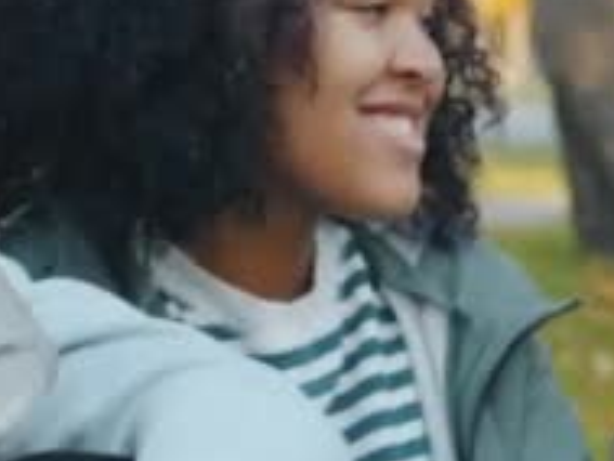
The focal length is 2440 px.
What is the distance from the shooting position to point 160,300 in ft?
8.79

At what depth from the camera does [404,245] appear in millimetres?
2759

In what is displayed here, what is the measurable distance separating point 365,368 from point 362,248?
166mm

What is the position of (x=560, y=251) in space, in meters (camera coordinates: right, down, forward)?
(1.16, 0.10, 11.14)

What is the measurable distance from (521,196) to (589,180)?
19.0 feet

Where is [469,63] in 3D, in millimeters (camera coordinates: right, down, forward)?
(204, -210, 3065)

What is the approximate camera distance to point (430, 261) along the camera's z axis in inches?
108

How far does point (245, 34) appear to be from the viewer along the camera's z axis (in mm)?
2648

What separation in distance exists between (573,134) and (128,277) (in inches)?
313

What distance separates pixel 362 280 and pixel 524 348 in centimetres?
20

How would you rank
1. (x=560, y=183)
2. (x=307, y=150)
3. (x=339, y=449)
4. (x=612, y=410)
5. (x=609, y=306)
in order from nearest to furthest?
(x=339, y=449), (x=307, y=150), (x=612, y=410), (x=609, y=306), (x=560, y=183)

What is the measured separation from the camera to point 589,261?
1044 cm

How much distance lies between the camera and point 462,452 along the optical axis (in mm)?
2661

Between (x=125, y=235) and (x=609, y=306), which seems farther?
(x=609, y=306)

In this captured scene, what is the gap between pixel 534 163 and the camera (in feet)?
68.5

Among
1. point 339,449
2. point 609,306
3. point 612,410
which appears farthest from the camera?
point 609,306

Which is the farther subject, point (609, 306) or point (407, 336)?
point (609, 306)

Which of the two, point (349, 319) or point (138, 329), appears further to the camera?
point (349, 319)

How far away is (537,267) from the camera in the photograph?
10483 millimetres

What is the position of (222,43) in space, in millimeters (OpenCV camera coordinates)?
(-92, -205, 2681)

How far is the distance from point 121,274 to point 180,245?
8 centimetres

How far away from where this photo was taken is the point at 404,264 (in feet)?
8.98

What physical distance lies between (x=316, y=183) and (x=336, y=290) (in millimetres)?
139
